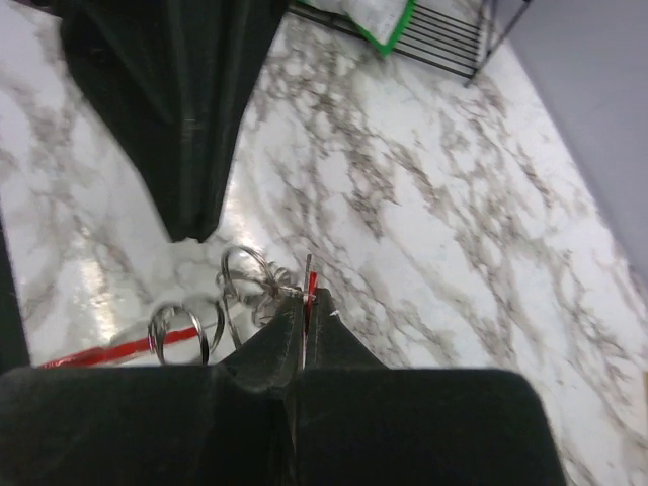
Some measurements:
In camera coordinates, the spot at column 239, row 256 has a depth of 17.4in.
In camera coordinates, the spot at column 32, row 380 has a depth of 1.3in.
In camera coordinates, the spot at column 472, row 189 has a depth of 20.6in.
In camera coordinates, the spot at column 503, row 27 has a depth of 23.9in.
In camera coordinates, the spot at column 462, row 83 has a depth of 22.5in.
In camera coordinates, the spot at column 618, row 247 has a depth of 21.3in.
